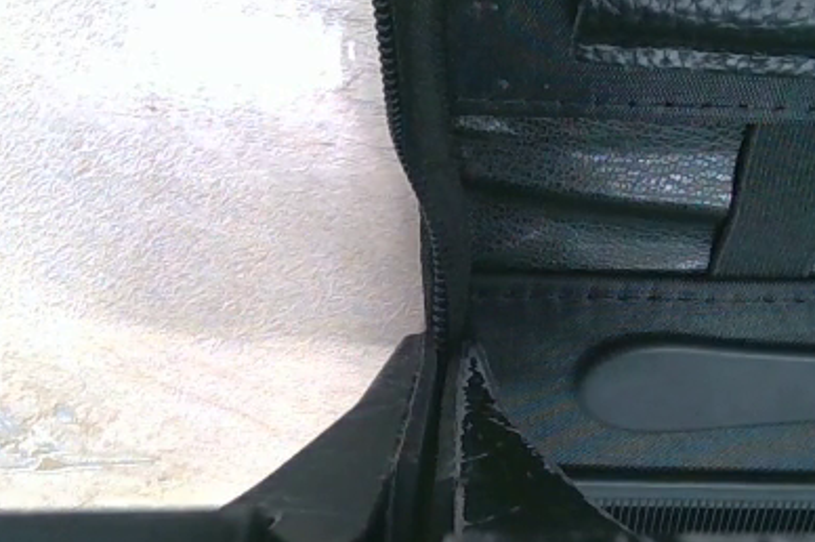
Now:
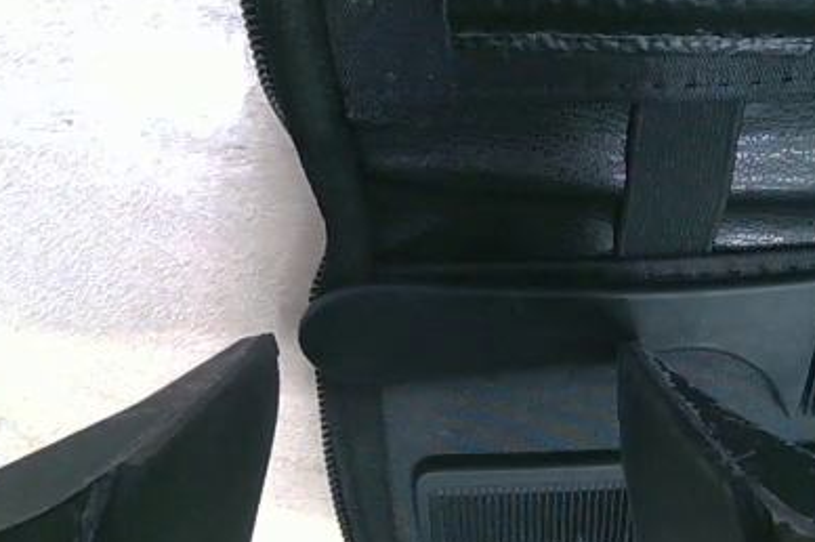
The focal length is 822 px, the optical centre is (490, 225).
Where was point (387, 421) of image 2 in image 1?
hidden
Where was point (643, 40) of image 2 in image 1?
[774, 62]
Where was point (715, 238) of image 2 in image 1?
[813, 263]
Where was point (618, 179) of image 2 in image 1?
[722, 199]
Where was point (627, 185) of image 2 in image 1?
[731, 206]
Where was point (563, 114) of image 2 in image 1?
[677, 131]
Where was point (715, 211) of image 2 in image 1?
out of view
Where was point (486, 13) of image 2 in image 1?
[618, 26]
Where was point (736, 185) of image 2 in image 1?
out of view
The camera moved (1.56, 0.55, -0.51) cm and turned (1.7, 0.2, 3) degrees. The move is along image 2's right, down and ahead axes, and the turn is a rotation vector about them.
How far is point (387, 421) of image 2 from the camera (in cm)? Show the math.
In image 1: hidden, so can't triangulate
Depth by eye ≈ 15.9 cm
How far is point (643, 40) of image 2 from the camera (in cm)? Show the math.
In image 1: (774, 62)
Lens distortion: small
Without the rotation = (774, 62) rotated by (-1.7, -0.2, -3) degrees = (761, 73)
Disparity in x = 761 − 643 = 118 px
Pixels from centre = 761 − 490 = 271 px
Depth = (focal length × move right − pixels from centre × move ahead) / disparity = (822 × 1.56 − 271 × (-0.51)) / 118 = (1282.32 − (-138.21)) / 118 = 1420.53 / 118 = 12.0 cm
